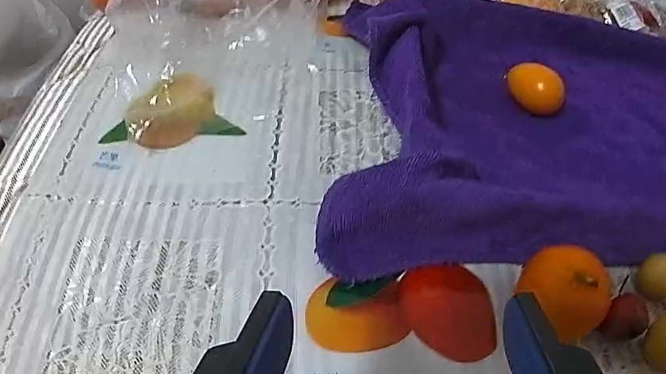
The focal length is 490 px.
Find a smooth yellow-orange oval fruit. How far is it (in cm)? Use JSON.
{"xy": [539, 90], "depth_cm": 29.5}
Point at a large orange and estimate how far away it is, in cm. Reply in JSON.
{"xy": [569, 281], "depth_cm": 18.7}
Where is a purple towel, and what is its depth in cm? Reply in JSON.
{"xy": [634, 171], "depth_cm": 28.8}
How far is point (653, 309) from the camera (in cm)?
22.0
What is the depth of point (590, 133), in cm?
30.7
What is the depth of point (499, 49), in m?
0.361
